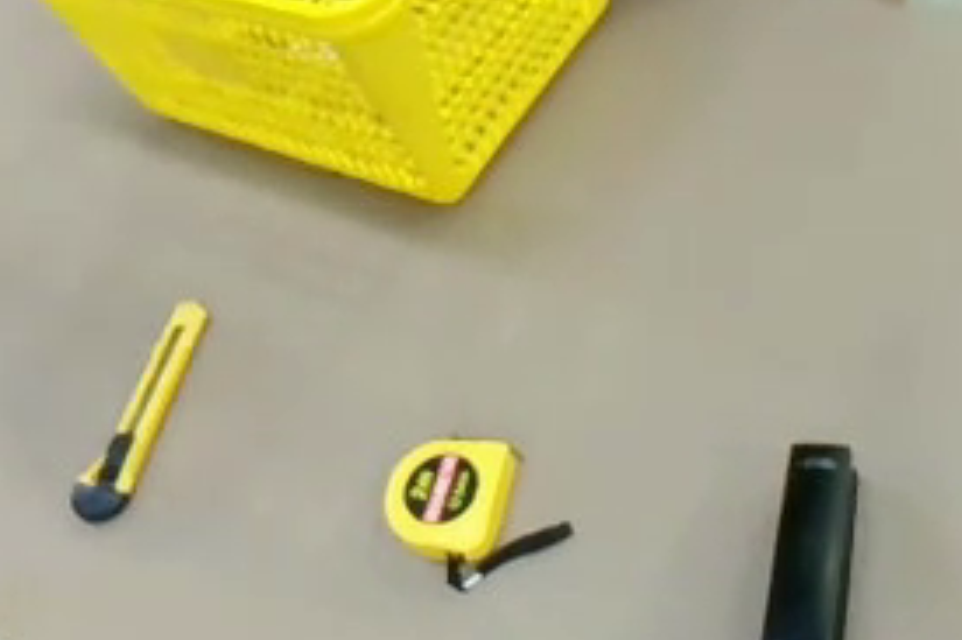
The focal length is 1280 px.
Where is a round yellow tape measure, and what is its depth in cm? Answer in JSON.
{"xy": [449, 487], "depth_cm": 61.6}
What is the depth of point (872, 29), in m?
0.752
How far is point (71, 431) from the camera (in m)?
0.708
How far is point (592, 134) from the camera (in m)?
0.748
